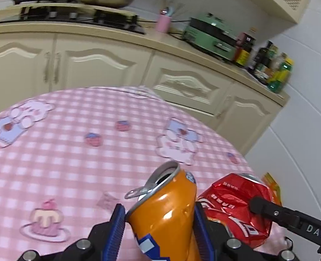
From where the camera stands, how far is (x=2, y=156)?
19.1cm

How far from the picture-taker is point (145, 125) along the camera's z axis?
1.161ft

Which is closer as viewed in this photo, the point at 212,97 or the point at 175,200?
the point at 175,200

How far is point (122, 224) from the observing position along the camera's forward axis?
98mm

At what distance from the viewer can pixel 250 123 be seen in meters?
1.039

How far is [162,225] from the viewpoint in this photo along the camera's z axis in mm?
92

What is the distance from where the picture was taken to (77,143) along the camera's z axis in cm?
26.1

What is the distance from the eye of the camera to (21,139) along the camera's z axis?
0.227 meters

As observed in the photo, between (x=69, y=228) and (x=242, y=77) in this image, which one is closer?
(x=69, y=228)

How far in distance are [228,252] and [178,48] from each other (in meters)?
0.771

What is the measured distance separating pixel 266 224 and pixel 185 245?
13.0 centimetres

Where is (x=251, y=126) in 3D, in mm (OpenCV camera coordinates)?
(555, -37, 1054)

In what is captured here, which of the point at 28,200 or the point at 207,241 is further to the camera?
the point at 28,200

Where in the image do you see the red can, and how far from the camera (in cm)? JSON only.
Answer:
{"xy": [234, 209], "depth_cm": 17.5}

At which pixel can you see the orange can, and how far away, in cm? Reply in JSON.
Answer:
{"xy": [171, 231], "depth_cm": 9.1}

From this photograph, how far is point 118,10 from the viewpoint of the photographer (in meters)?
0.691

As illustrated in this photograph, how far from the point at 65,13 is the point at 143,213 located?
2.983ft

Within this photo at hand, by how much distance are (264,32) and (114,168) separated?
1.533 metres

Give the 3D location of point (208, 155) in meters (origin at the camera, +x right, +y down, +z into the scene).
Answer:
(0.094, 0.046, 0.353)
